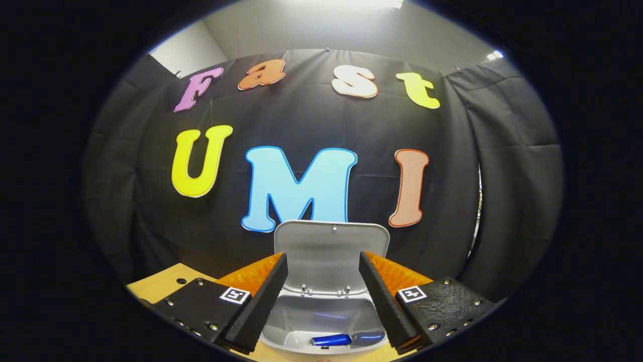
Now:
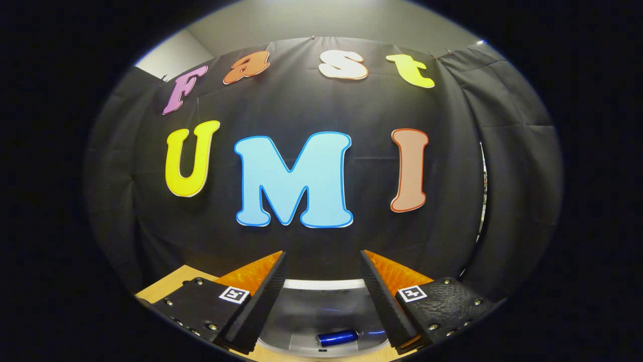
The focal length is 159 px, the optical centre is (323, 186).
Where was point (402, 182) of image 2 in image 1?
[401, 200]
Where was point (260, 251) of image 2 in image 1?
[261, 254]
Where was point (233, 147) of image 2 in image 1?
[244, 154]
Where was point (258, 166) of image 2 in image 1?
[268, 175]
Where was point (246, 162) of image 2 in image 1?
[257, 170]
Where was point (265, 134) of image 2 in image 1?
[277, 145]
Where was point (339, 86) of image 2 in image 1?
[349, 103]
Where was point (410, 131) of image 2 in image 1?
[413, 152]
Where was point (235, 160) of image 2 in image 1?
[245, 167]
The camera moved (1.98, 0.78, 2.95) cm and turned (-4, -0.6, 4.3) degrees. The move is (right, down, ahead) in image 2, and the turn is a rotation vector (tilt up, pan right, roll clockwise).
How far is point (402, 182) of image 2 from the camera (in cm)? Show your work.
Match in image 1: (401, 200)
Lens distortion: too large to triangulate
Depth ≈ 44.8 cm
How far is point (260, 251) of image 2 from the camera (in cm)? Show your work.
Match in image 1: (261, 254)
Lens distortion: too large to triangulate
Depth ≈ 45.1 cm
